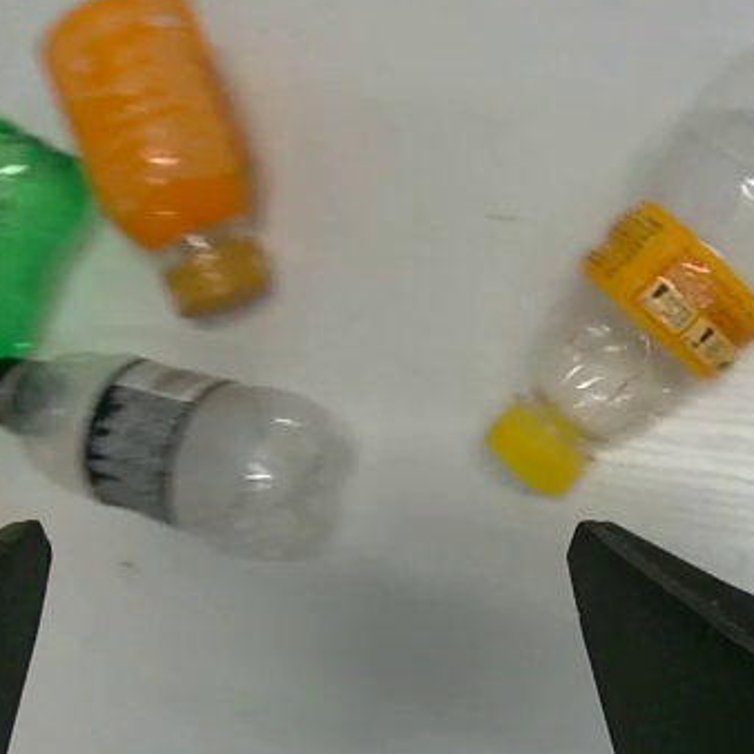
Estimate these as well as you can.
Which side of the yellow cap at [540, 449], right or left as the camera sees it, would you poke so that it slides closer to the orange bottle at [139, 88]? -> right
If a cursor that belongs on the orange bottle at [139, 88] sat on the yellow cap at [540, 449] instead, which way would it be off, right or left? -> right
